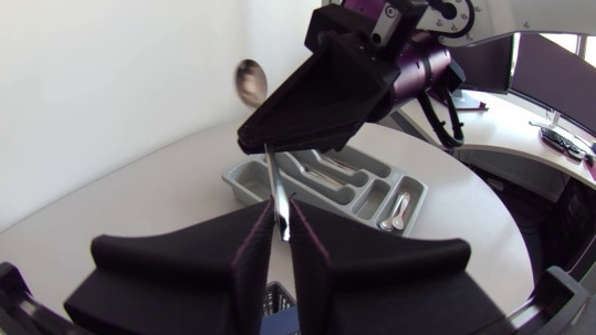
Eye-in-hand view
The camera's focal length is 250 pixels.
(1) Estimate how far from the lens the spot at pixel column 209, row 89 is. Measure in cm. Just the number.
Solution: 72.3
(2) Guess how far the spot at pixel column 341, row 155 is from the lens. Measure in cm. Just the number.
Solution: 62.3
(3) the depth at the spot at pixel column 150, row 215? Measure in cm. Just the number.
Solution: 45.0
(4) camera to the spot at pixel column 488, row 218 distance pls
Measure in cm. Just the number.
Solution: 46.7
